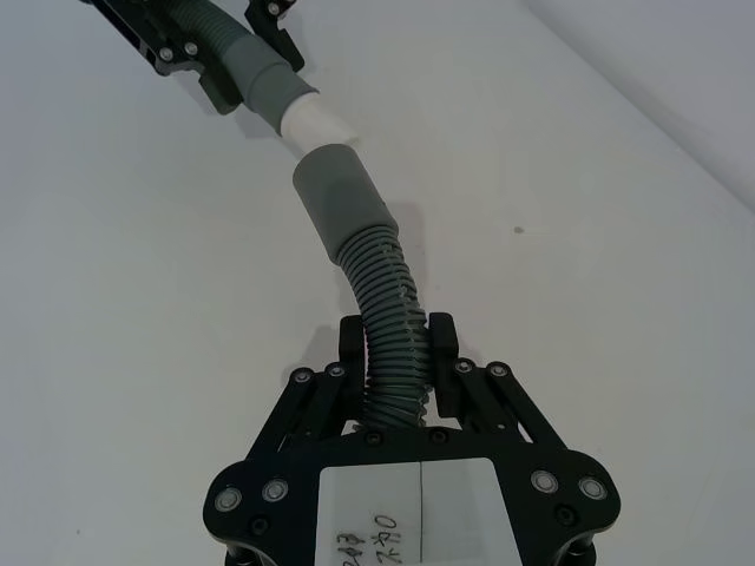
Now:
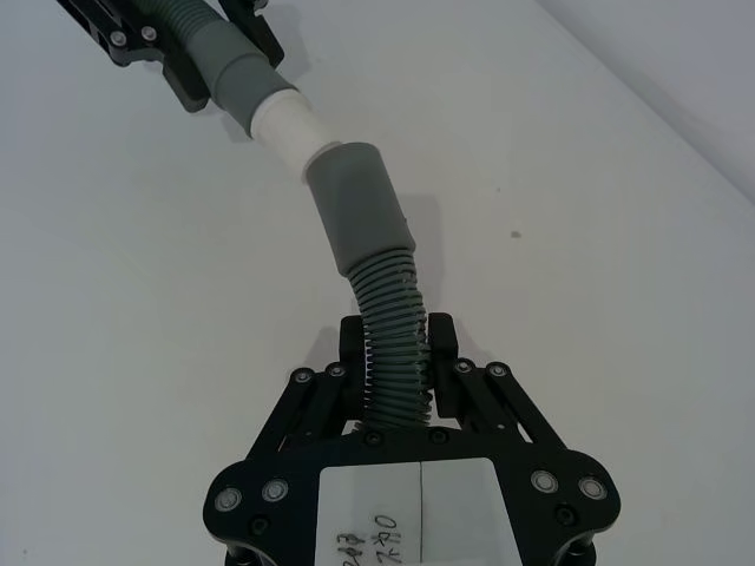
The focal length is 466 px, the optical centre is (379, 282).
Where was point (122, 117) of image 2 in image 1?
[140, 122]
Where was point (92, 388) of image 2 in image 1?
[127, 371]
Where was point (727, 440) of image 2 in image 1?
[705, 406]
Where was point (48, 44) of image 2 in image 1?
[68, 55]
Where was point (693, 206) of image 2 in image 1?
[670, 197]
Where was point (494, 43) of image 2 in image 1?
[484, 48]
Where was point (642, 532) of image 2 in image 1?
[631, 489]
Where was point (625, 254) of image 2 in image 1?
[610, 241]
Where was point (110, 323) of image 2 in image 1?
[139, 312]
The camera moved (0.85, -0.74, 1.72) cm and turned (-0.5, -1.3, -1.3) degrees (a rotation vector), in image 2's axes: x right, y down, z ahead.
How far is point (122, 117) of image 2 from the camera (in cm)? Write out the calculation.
Match in image 1: (140, 122)
Lens distortion: small
Without the rotation = (140, 122) rotated by (0.5, 1.3, 1.3) degrees = (156, 114)
Parallax in x = 156 - 122 = 34 px
Pixels from centre = 156 - 379 = -223 px
Depth = (focal length * move right - pixels from centre * move ahead) / parallax = (466 * 0.85 - (-223) * 1.72) / 34 = (396.1 - (-383.56)) / 34 = 779.66 / 34 = 22.9 cm
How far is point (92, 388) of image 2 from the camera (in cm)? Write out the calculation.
Match in image 1: (127, 371)
Lens distortion: small
Without the rotation = (127, 371) rotated by (0.5, 1.3, 1.3) degrees = (139, 360)
Parallax in x = 139 - 92 = 47 px
Pixels from centre = 139 - 379 = -240 px
Depth = (focal length * move right - pixels from centre * move ahead) / parallax = (466 * 0.85 - (-240) * 1.72) / 47 = (396.1 - (-412.8)) / 47 = 808.9 / 47 = 17.2 cm
